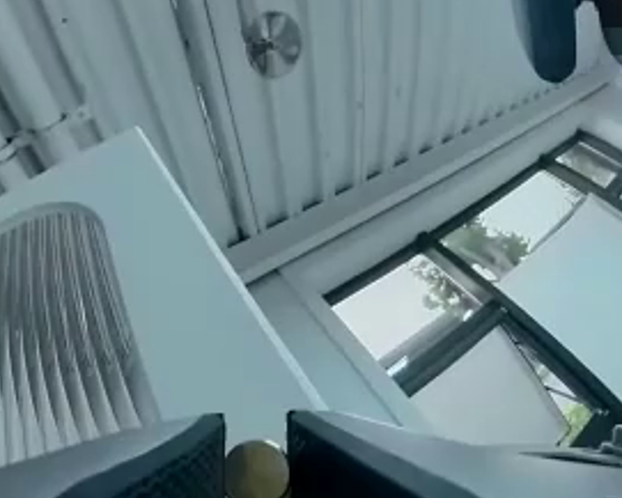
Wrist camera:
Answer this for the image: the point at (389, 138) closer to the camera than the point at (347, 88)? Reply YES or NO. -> NO
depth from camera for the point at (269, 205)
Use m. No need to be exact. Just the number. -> 1.8
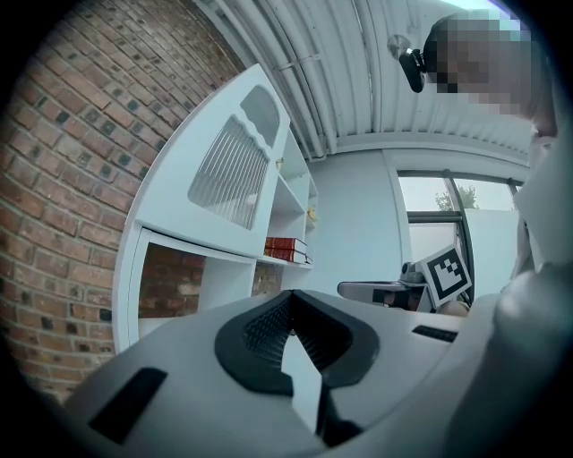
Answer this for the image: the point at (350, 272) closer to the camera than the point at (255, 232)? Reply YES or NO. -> NO
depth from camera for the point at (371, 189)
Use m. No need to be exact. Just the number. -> 1.3
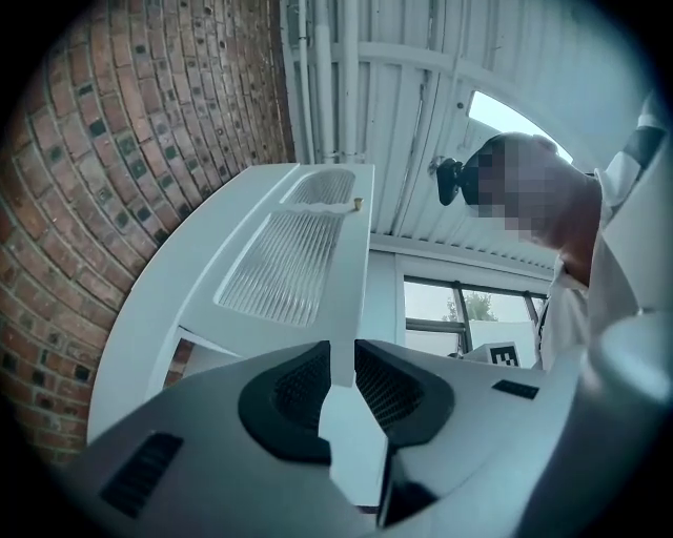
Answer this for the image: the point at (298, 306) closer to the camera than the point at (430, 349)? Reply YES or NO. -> YES
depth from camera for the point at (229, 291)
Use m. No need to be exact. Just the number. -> 0.2
